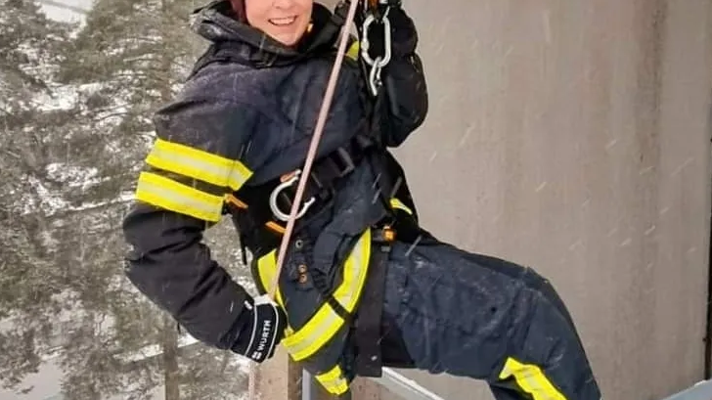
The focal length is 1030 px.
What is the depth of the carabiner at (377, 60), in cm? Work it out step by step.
Endpoints: (373, 13), (375, 96)
Physical span ≈ 20.8 cm
Span in the image = √((375 - 373)² + (96 - 13)²) = 83 px
Distance = focal length × physical span / span in the image = 1030 × 20.8 / 83 = 258.1 cm
